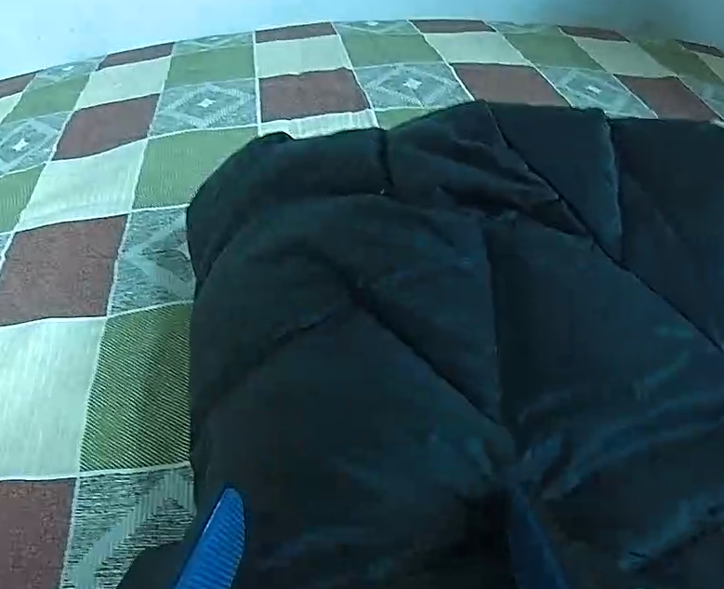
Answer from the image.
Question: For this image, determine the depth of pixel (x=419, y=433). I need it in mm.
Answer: 139 mm.

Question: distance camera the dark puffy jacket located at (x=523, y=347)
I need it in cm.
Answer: 15.9 cm.

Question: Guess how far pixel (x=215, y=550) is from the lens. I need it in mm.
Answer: 98 mm.

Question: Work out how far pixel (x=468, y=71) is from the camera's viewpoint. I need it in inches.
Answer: 22.4 in.

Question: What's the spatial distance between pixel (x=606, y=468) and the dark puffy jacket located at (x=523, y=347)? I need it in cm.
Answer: 4.2 cm.

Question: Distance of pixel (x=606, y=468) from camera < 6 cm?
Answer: No.

